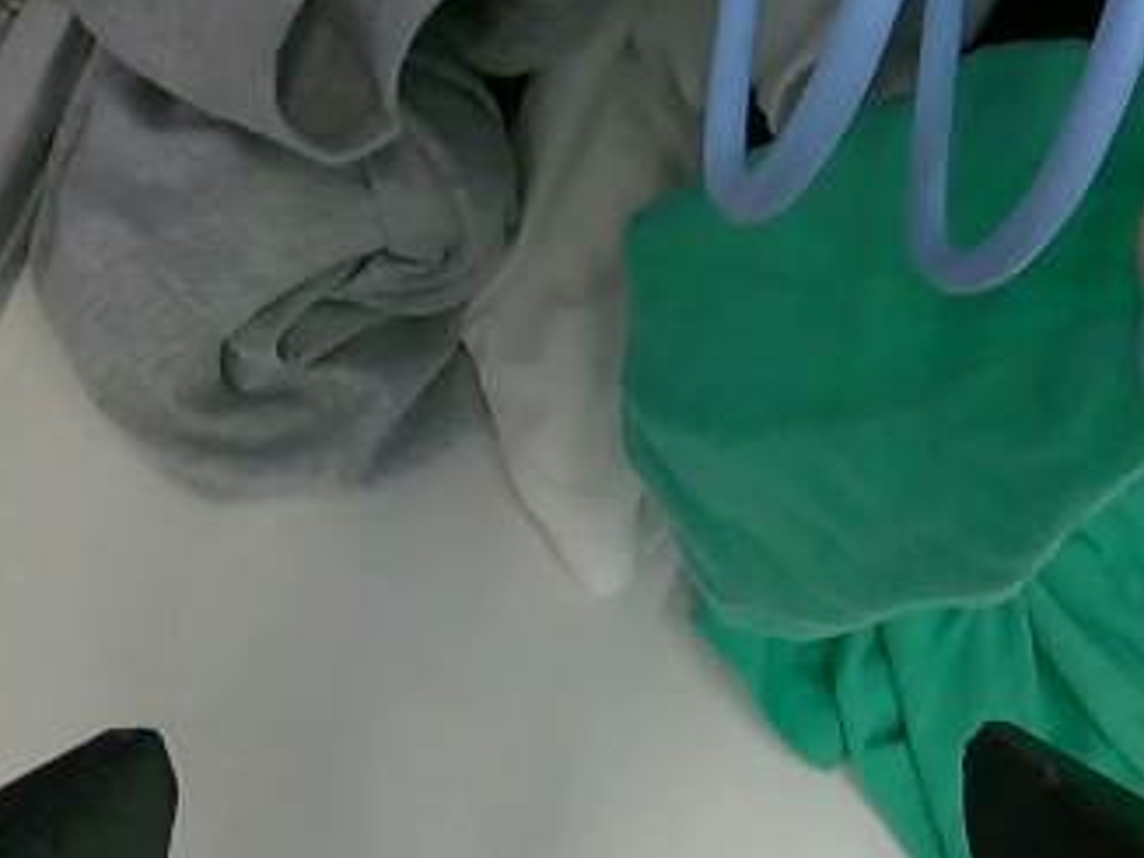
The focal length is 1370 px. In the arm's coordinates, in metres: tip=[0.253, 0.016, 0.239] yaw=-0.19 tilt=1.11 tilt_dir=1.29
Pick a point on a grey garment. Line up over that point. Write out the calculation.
Grey garment: pixel (253, 302)
Spot straight below the gripper: (417, 845)
Gap right in the picture: about -0.047 m
Gap up in the picture: about 0.128 m
Picture right, in the arm's axes = (cos(yaw), sin(yaw)) = (cos(-0.19), sin(-0.19)) = (0.982, -0.189)
Picture up, in the arm's axes = (-sin(yaw), cos(yaw)) = (0.189, 0.982)
Move = gap right * picture right + gap up * picture up = -0.047 * (0.982, -0.189) + 0.128 * (0.189, 0.982) = (-0.022, 0.135) m
Goal = tip + move = (0.253, 0.016) + (-0.022, 0.135) = (0.231, 0.151) m
Length of the move = sqrt((-0.022)^2 + 0.135^2) = 0.137 m
Lined up to begin with (within 0.02 m)? 0.137 >= 0.02, so no
